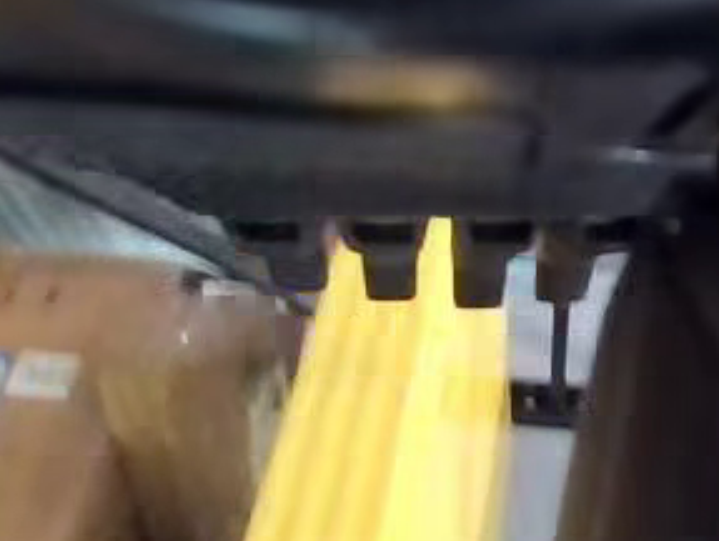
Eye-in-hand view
The spot at (291, 539) is farther from the camera than the spot at (577, 477) by 6.5 inches.
The camera sees the spot at (204, 479) at a depth of 19.2 inches.
From the look of it, the spot at (642, 6) is 1.7 inches from the camera.
Measured point to point, the spot at (3, 472) and the spot at (577, 477) are 20.4 inches apart.
Along the camera's viewing axis, the spot at (3, 472) is 19.9 inches out.
Looking at the spot at (309, 339) and the spot at (264, 334), what sits nearer the lens is the spot at (309, 339).
